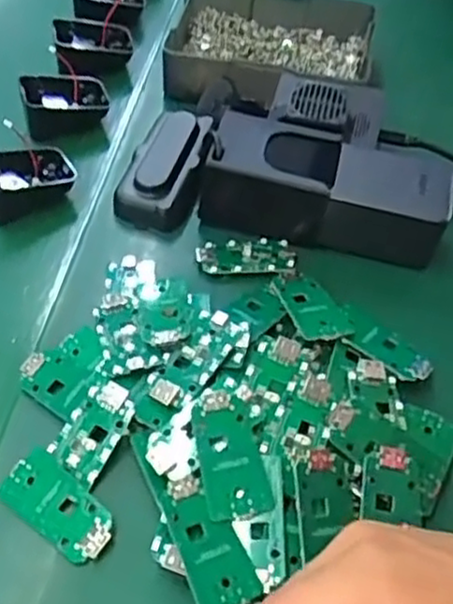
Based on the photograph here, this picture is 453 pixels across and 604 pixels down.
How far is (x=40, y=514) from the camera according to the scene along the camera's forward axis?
1.196ft

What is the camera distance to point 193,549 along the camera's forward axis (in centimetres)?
34.5

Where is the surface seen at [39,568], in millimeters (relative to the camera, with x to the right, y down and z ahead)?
(-93, 132, 353)

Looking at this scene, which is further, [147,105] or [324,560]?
[147,105]

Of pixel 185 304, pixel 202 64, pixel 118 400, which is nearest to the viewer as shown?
pixel 118 400

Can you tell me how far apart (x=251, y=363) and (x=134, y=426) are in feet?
0.241

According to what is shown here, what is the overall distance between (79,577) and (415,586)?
0.552 ft

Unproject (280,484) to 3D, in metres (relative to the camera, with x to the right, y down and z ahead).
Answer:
(0.026, 0.091, 0.366)

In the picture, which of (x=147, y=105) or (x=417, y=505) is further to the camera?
(x=147, y=105)

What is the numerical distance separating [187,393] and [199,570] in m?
0.092

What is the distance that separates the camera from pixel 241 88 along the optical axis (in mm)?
548

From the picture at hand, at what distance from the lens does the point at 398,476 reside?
0.377 metres

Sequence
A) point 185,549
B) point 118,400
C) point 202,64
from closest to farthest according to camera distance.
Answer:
point 185,549 → point 118,400 → point 202,64

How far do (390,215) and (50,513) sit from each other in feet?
0.873

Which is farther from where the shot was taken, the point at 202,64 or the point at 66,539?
the point at 202,64

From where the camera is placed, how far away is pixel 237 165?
450 millimetres

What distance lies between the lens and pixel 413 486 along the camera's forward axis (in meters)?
0.377

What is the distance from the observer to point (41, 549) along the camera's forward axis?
357mm

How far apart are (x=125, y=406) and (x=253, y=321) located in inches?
3.83

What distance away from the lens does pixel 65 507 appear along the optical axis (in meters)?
0.367

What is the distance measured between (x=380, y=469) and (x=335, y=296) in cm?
12.0

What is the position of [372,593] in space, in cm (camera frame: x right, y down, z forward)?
(5.0, 10.0, 25.7)

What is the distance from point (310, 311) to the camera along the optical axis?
43.8 cm
